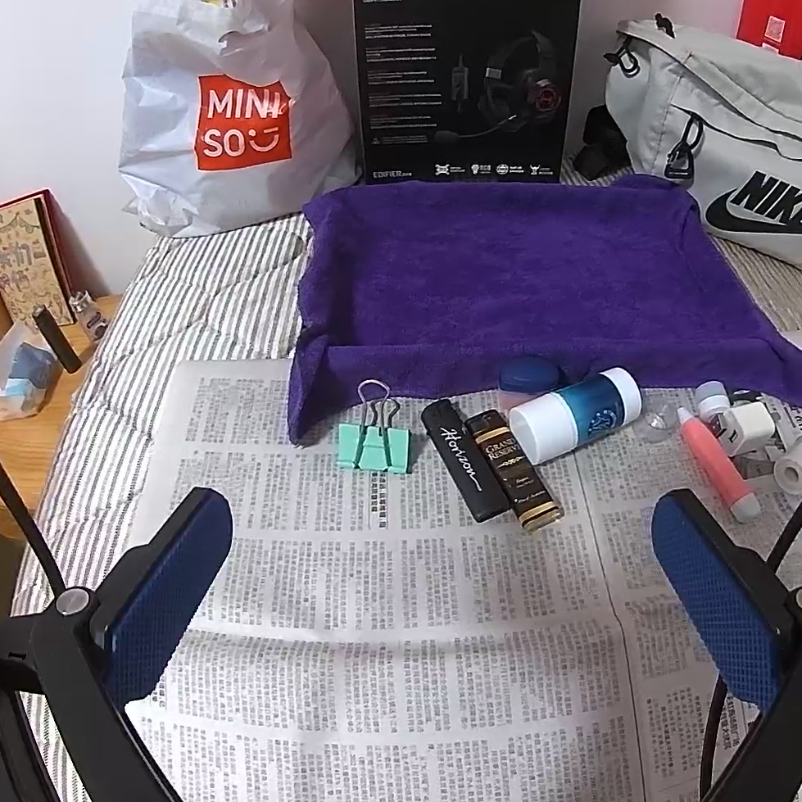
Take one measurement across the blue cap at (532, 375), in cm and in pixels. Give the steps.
Real size ≈ 3.7 cm
Edges: (499, 375), (561, 375)
Size in pixels = 561 − 499 = 62 px
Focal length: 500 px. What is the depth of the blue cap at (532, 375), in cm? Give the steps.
Distance from the camera = focal length × real size ÷ size in pixels = 500 × 3.7 ÷ 62 = 29.8 cm
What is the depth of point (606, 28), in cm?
47.3
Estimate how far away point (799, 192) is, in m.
0.370
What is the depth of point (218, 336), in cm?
36.7
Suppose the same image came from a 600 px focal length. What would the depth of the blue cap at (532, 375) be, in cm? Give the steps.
Distance from the camera = focal length × real size ÷ size in pixels = 600 × 3.7 ÷ 62 = 35.8 cm
